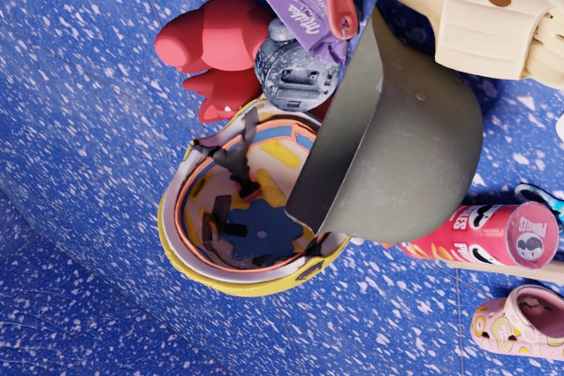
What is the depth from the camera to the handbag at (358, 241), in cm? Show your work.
Edge pixels: (325, 104), (386, 249)
Real size parallel to the image plane: about 19.2 cm
Size in pixels = sqrt((386 - 325)^2 + (249 - 104)^2) = 157 px
Focal length: about 810 px
Depth = focal length * real size / size in pixels = 810 * 19.2 / 157 = 99.1 cm
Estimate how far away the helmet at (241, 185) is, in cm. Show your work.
Edge pixels: (253, 99), (252, 297)
Real size parallel to the image plane: about 22.8 cm
Size in pixels = sqrt((253 - 252)^2 + (297 - 99)^2) = 198 px
Depth = focal length * real size / size in pixels = 810 * 22.8 / 198 = 93.3 cm
